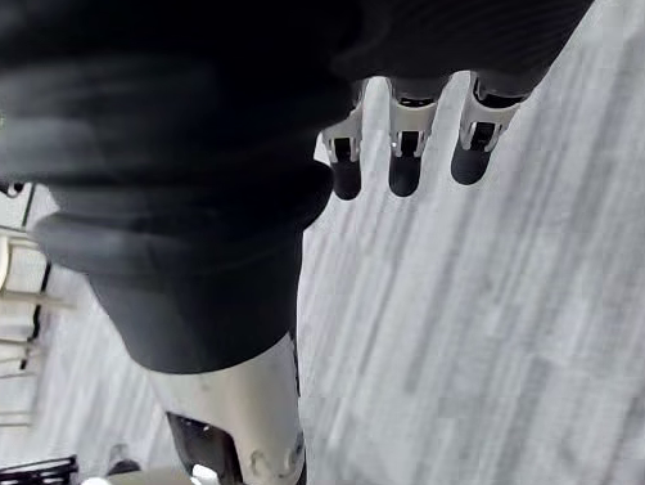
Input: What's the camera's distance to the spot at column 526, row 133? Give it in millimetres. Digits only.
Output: 686
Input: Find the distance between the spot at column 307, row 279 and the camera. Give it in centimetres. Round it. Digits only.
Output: 104
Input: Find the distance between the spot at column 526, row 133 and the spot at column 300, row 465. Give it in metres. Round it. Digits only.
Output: 0.74
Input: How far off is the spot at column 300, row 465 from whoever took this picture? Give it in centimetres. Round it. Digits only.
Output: 9
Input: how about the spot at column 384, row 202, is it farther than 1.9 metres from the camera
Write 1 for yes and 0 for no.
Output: 0
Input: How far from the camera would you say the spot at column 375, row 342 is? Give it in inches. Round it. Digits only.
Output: 32
